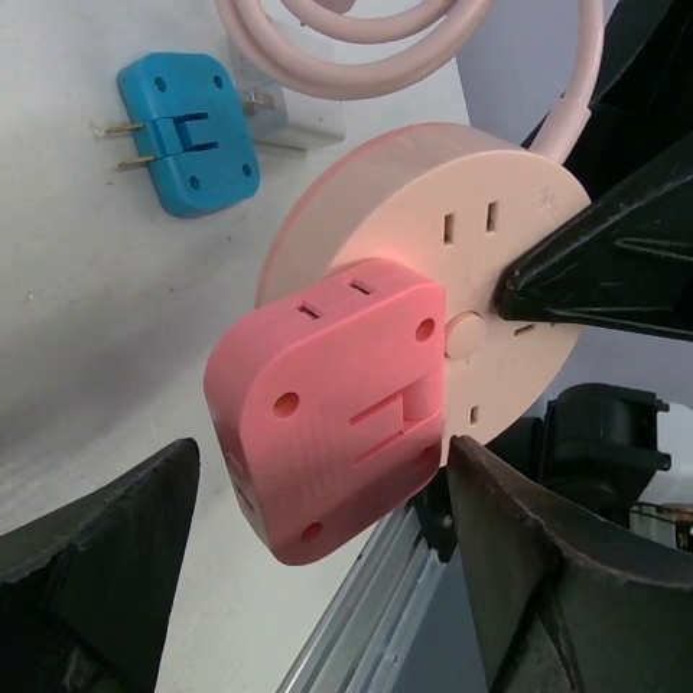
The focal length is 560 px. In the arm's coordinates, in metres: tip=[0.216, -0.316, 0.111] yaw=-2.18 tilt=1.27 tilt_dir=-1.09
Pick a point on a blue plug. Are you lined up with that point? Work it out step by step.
Blue plug: pixel (188, 126)
Going straight down, the gripper lands at: (324, 443)
Offset right in the picture ~ 0.021 m (measured parallel to the ground, though from here the point appears left of the landing spot)
Offset up in the picture ~ 0.131 m
Picture right, in the arm's axes = (cos(yaw), sin(yaw)) = (cos(-2.18), sin(-2.18)) = (-0.572, -0.820)
Picture up, in the arm's axes = (-sin(yaw), cos(yaw)) = (0.820, -0.572)
Move = offset right * picture right + offset up * picture up = 0.021 * (-0.572, -0.820) + 0.131 * (0.820, -0.572) = (0.095, -0.092) m
Goal = tip + move = (0.216, -0.316) + (0.095, -0.092) = (0.311, -0.408) m
Distance to move = sqrt(0.095**2 + (-0.092)**2) = 0.132 m
Lined up (within 0.02 m)? 0.132 >= 0.02, so no
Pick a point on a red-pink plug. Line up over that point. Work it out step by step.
Red-pink plug: pixel (325, 381)
Going straight down, the gripper lands at: (324, 443)
Offset right in the picture ~ -0.033 m
Offset up in the picture ~ 0.012 m
Picture right, in the arm's axes = (cos(yaw), sin(yaw)) = (cos(-2.18), sin(-2.18)) = (-0.572, -0.820)
Picture up, in the arm's axes = (-sin(yaw), cos(yaw)) = (0.820, -0.572)
Move = offset right * picture right + offset up * picture up = -0.033 * (-0.572, -0.820) + 0.012 * (0.820, -0.572) = (0.029, 0.020) m
Goal = tip + move = (0.216, -0.316) + (0.029, 0.020) = (0.245, -0.296) m
Distance to move = sqrt(0.029**2 + 0.020**2) = 0.035 m
Lined up before moving (within 0.02 m)? 0.035 >= 0.02, so no
